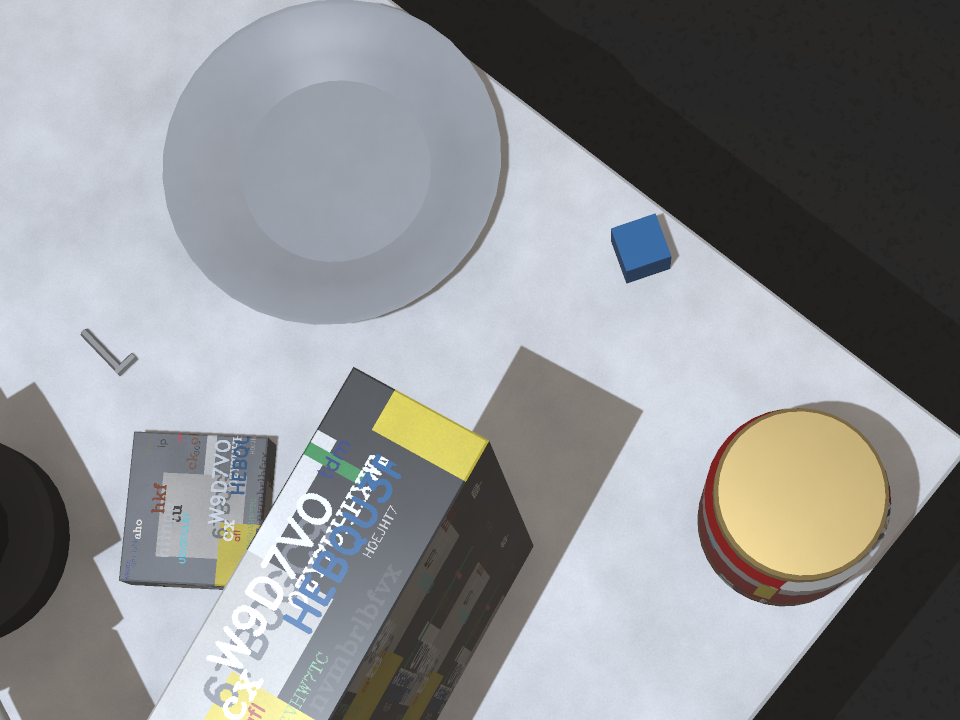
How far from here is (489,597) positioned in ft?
2.841

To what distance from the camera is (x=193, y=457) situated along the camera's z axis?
93.6 centimetres

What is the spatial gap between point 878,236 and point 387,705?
1.211 meters

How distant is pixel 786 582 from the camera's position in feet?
2.725

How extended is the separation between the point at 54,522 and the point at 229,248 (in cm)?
17.4

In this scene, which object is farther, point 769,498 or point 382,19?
point 382,19

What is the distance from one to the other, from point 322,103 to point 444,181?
0.277 feet

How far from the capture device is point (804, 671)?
1.729 metres

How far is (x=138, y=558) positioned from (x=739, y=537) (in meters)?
0.316

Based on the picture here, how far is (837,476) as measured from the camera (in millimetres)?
823

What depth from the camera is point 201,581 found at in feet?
3.021

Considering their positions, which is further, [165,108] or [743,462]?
[165,108]

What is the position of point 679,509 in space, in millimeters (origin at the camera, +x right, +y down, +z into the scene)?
(105, 78, 935)

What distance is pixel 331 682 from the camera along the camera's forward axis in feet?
2.007

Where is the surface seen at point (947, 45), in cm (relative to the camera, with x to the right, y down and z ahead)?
(48.7, -32.7, 185.6)

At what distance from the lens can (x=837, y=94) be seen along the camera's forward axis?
1854 millimetres

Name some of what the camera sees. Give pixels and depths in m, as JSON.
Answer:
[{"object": "jar", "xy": [793, 506], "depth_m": 0.821}, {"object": "hex key", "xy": [108, 354], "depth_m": 0.973}]

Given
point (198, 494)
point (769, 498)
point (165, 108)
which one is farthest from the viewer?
point (165, 108)
